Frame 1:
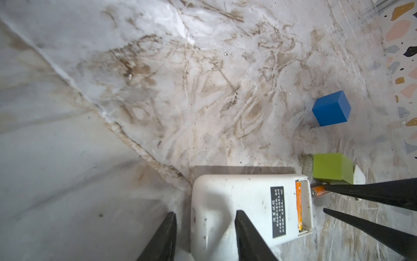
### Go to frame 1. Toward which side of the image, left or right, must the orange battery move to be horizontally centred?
left

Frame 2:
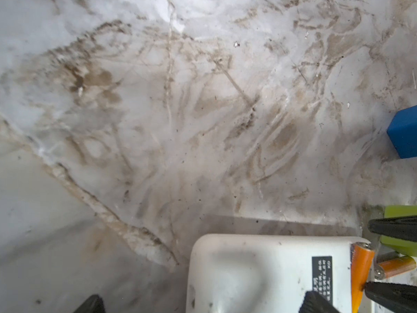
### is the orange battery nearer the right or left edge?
right

